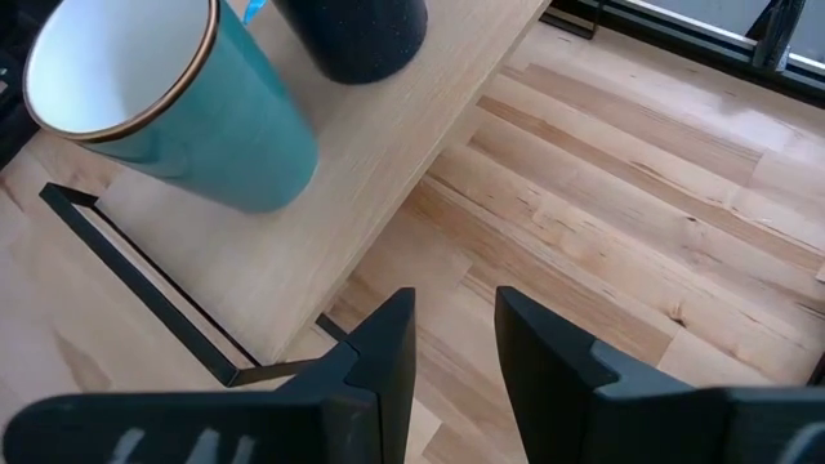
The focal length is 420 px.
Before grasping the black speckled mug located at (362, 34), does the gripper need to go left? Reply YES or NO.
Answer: YES.
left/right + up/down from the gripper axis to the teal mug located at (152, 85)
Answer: Aligning the claw with the teal mug located at (152, 85) in gripper coordinates takes 12.1 cm to the left and 5.3 cm up.
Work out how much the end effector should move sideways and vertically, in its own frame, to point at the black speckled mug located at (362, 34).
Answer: You'd move 4.5 cm to the left and 7.9 cm up.
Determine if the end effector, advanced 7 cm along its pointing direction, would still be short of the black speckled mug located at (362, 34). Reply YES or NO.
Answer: YES.
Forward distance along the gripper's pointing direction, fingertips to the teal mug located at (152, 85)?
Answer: Approx. 8.5 cm.
